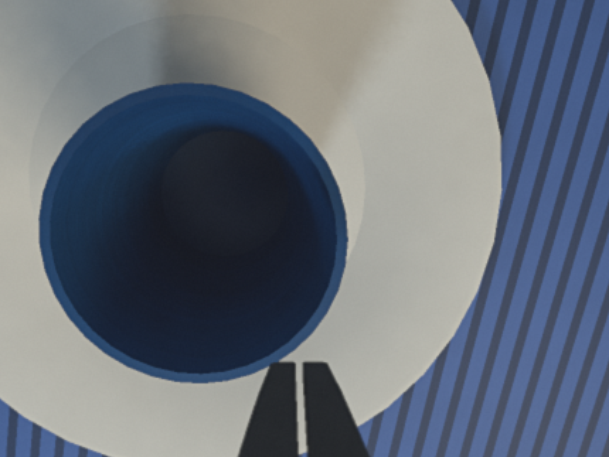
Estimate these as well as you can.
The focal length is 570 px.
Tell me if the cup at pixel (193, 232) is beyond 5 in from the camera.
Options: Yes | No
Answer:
Yes
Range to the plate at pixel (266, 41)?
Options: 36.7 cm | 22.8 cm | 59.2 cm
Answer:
22.8 cm
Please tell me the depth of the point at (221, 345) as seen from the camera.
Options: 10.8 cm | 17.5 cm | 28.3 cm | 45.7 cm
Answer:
17.5 cm
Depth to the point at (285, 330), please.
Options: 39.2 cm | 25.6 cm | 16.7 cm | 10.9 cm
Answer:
16.7 cm
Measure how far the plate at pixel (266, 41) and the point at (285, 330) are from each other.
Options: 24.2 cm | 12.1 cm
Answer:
12.1 cm
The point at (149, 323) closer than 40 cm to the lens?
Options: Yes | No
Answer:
Yes
